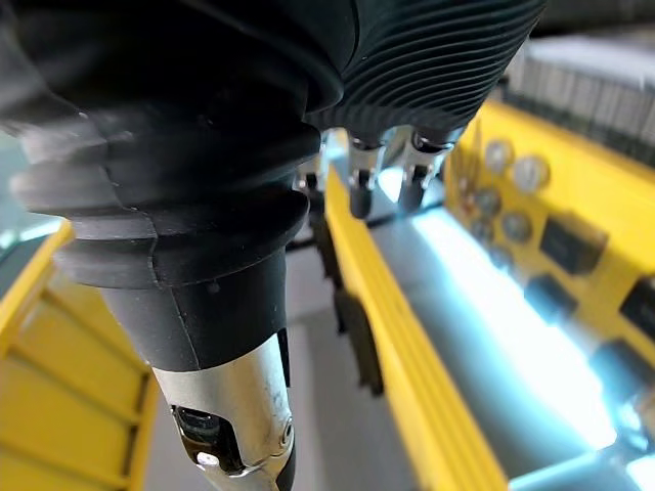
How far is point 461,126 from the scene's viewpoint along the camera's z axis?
14.3 centimetres

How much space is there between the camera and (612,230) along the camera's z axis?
529mm

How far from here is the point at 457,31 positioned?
7.4 cm

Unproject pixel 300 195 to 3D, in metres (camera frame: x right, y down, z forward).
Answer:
(-0.004, -0.014, 0.069)

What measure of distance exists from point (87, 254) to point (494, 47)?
0.109 metres

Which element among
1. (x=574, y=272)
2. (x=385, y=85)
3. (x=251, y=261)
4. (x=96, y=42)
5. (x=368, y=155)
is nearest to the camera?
(x=96, y=42)

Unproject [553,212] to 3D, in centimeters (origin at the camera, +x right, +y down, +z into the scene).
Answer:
(49.1, -9.6, 64.7)

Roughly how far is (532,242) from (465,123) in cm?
74.0

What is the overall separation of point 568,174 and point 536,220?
13.9 cm

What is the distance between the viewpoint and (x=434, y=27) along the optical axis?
71mm

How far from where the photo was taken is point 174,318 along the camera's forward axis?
0.068m

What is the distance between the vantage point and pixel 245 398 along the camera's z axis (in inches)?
3.58

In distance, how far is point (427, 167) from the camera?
0.570 feet

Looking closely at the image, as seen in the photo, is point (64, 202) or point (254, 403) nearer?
point (64, 202)

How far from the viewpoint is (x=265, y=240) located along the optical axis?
0.060m

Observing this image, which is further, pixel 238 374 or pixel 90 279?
pixel 238 374

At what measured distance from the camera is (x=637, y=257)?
50.0 cm

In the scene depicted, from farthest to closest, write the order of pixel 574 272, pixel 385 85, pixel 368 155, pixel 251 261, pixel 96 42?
1. pixel 574 272
2. pixel 368 155
3. pixel 385 85
4. pixel 251 261
5. pixel 96 42

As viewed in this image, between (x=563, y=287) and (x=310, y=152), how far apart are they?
0.833 m

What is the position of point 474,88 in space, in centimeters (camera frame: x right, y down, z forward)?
(5.5, -6.0, 10.9)

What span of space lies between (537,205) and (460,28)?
0.765 metres

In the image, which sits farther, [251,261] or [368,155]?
[368,155]

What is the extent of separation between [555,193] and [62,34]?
30.98 inches
